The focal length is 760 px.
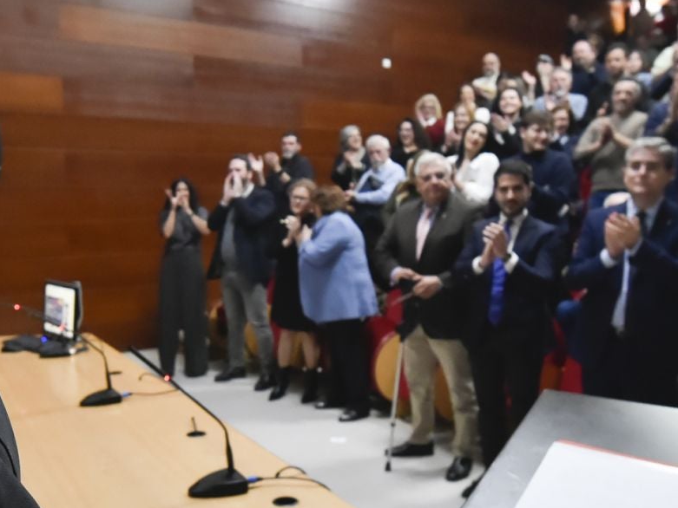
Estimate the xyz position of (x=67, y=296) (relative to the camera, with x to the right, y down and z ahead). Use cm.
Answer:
(-136, 22, 364)

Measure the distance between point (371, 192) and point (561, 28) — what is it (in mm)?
4992

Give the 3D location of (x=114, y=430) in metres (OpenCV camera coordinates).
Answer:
(-0.74, 0.58, 2.41)

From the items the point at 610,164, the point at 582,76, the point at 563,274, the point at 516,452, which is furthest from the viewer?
the point at 582,76

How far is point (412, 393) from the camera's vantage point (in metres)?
3.96

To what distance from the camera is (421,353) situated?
3.95m

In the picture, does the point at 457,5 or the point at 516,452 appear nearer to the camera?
the point at 516,452

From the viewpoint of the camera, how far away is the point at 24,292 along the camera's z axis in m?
5.43

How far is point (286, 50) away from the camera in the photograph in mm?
6864

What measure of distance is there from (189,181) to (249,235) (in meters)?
1.27

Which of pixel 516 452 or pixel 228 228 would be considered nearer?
pixel 516 452

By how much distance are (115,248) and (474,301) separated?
340 cm

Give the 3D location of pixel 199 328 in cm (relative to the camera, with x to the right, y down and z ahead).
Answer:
(-104, 55, 544)

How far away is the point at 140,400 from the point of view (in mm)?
2725

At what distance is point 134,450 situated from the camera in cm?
222

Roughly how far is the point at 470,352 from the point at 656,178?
1081 millimetres

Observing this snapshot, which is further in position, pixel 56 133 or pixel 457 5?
pixel 457 5

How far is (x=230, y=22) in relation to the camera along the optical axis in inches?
255

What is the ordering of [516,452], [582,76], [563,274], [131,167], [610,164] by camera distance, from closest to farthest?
[516,452] → [563,274] → [610,164] → [131,167] → [582,76]

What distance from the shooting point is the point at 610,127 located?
4.98 meters

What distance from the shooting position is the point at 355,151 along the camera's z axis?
6.40 meters

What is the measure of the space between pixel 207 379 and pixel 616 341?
3.19 metres

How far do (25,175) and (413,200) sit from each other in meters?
2.99
